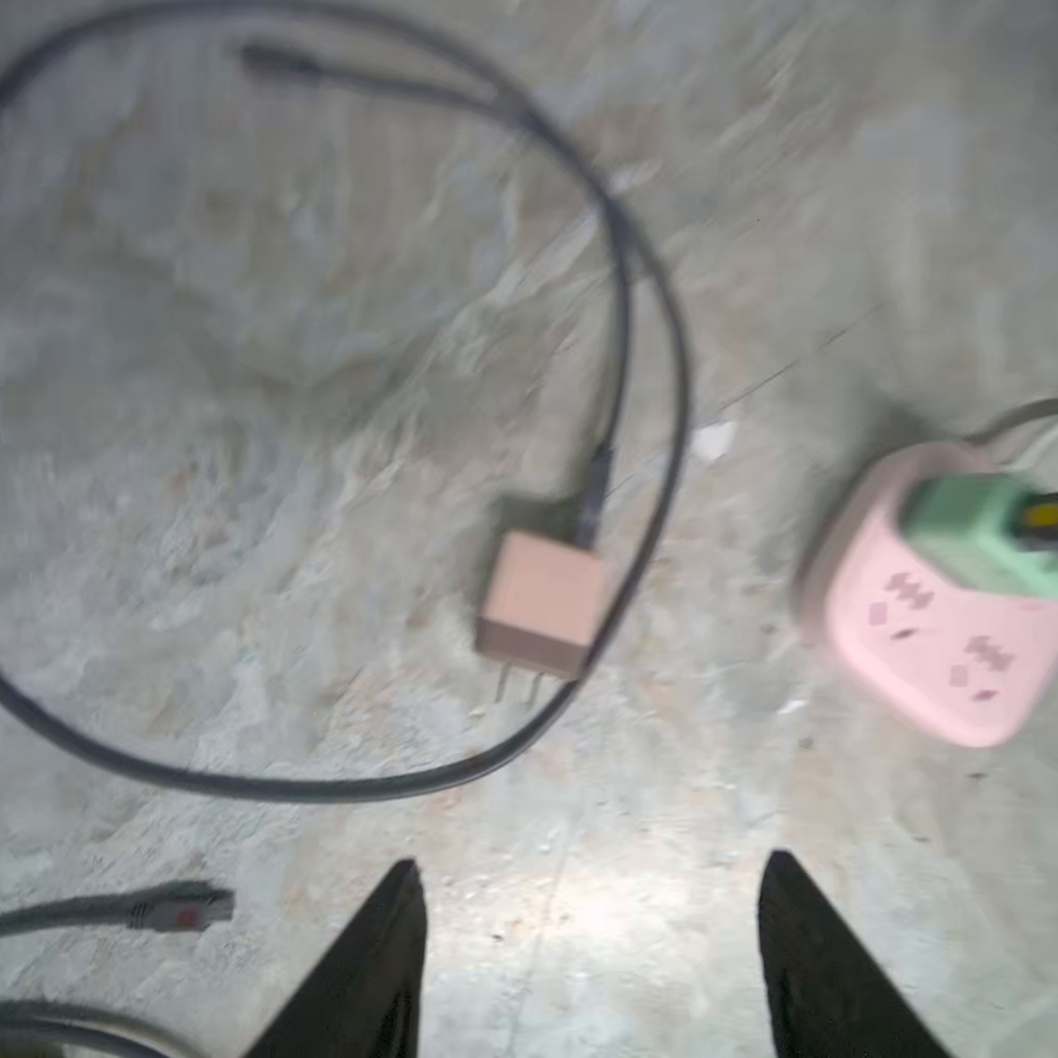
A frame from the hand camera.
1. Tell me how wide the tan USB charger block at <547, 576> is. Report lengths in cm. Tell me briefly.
The width across the tan USB charger block at <547, 576> works out to 4.1 centimetres.
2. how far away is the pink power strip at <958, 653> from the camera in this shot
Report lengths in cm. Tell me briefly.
The camera is separated from the pink power strip at <958, 653> by 23.7 centimetres.
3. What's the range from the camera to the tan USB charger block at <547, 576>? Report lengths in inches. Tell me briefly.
The camera is separated from the tan USB charger block at <547, 576> by 8.7 inches.
